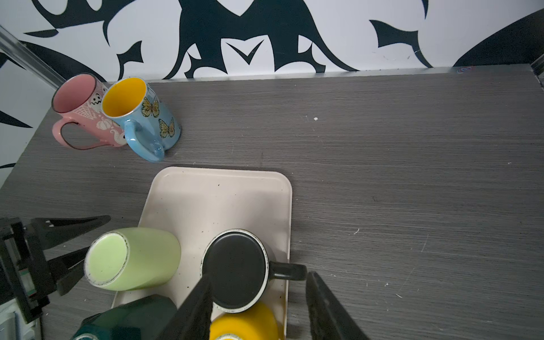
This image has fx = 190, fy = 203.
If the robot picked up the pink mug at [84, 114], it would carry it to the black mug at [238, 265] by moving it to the right in the frame.
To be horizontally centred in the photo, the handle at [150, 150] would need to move right.
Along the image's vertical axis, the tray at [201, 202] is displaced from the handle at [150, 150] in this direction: down.
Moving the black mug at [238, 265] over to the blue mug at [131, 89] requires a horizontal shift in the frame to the left.
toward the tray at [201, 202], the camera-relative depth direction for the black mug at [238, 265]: farther
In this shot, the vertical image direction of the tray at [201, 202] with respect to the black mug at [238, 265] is up.
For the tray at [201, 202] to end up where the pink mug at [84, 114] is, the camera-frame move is 203 mm left, 150 mm up and 15 mm back.
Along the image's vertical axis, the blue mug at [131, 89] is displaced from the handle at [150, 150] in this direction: up.
